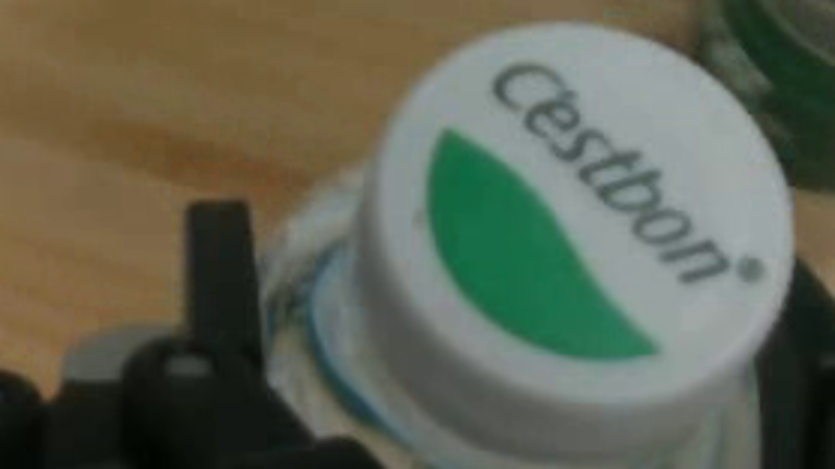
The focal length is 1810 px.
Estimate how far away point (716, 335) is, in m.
0.138
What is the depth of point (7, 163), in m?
0.430
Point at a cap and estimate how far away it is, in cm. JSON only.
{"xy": [575, 223], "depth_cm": 14.5}
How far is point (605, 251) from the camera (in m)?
0.143
